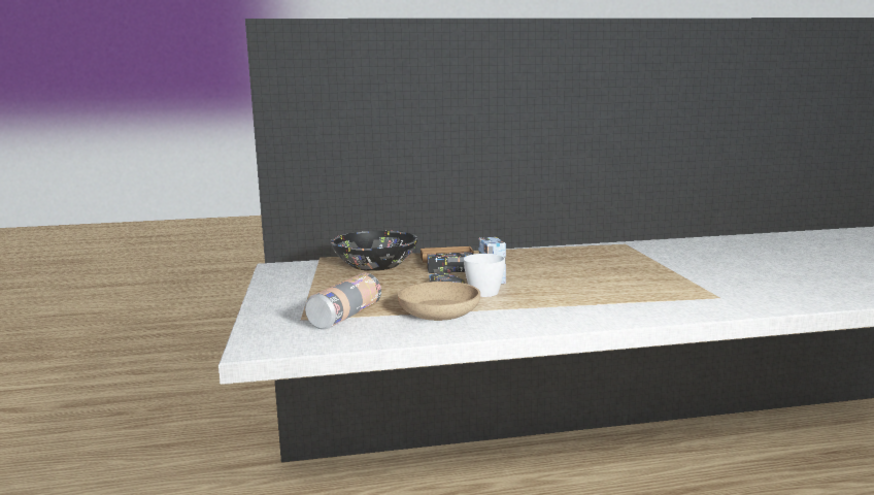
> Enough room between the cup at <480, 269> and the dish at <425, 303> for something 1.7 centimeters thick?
yep
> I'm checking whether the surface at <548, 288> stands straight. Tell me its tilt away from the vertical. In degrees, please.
90
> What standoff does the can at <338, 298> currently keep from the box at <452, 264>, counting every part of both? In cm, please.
20.4
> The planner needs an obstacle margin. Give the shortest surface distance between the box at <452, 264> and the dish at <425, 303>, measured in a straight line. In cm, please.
16.6
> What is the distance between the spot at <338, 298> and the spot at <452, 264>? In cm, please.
34.1
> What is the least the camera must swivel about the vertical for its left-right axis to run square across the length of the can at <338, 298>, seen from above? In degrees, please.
27
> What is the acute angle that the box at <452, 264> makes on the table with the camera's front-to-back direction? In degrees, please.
86
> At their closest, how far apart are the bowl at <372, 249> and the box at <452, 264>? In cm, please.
3.1
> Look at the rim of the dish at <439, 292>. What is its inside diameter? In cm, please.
12.0
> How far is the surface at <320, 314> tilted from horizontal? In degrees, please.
90
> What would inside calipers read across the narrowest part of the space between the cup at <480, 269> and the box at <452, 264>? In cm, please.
10.6
